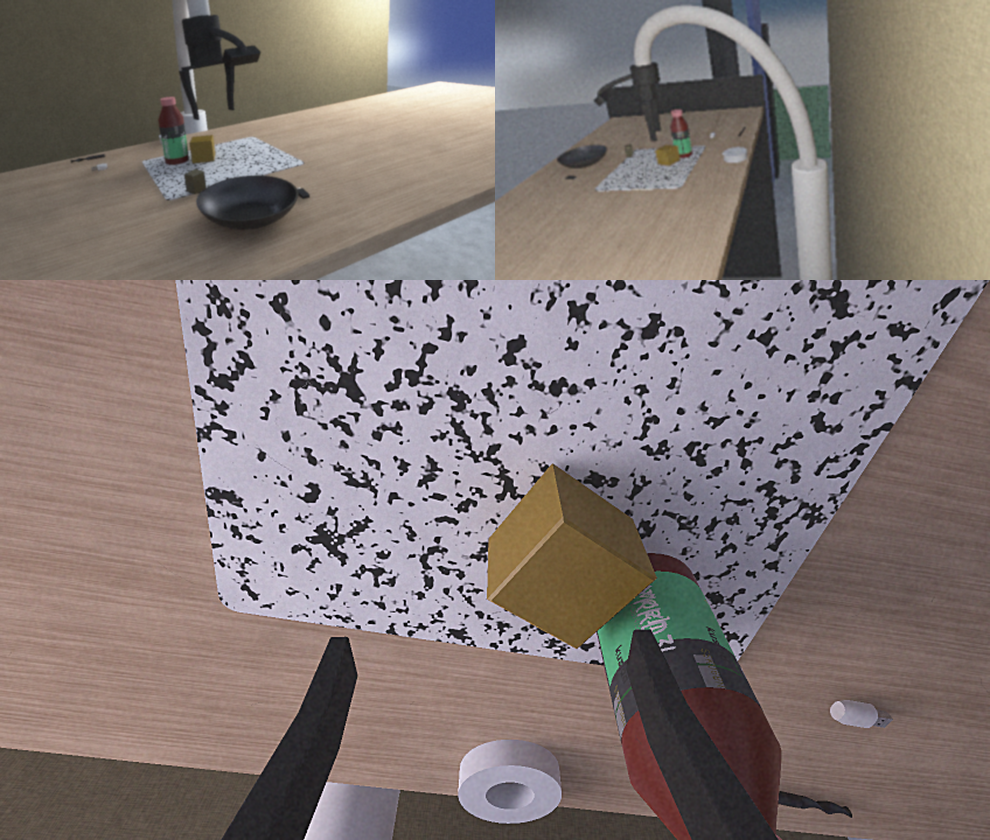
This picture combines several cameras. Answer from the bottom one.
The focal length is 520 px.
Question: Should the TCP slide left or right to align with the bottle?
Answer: Right.

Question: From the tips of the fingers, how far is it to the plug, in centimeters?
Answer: ~27 cm.

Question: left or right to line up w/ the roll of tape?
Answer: Right.

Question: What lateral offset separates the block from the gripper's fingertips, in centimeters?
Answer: 3 cm right.

